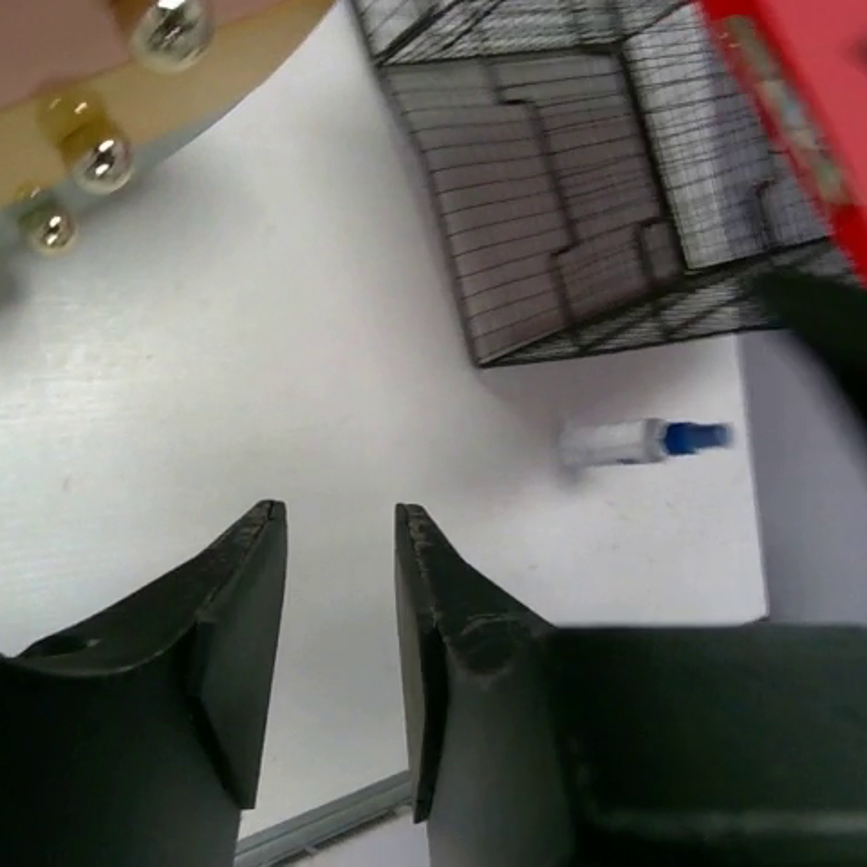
Query: Give me the fingertip distance to the shiny knob located at (170, 37). Use centimeters. Digits only.
Result: 12.1
